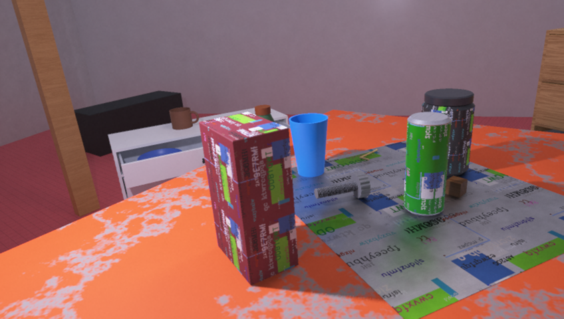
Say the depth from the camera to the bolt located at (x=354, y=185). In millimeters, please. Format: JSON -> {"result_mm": 582}
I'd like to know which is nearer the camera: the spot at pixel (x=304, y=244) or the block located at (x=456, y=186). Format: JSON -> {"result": "spot at pixel (x=304, y=244)"}
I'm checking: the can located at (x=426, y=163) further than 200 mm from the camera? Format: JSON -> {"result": true}
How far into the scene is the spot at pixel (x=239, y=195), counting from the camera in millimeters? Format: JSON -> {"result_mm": 382}
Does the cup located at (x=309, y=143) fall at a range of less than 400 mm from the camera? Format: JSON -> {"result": false}
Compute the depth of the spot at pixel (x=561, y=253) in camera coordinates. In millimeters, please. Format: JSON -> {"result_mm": 432}
